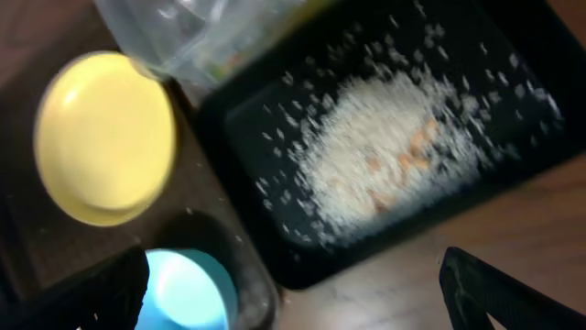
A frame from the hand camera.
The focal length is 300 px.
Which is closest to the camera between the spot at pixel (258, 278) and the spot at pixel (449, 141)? the spot at pixel (449, 141)
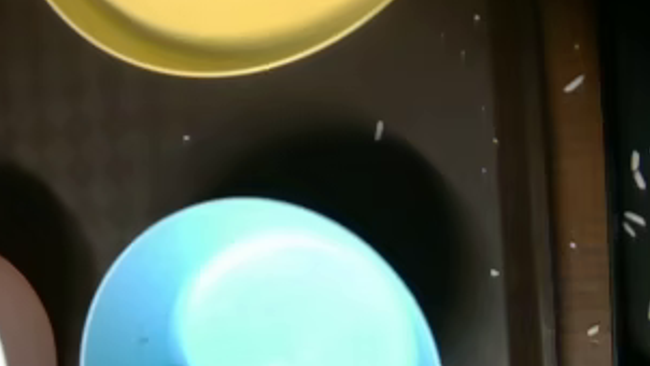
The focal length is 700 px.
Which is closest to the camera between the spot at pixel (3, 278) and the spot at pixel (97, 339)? the spot at pixel (97, 339)
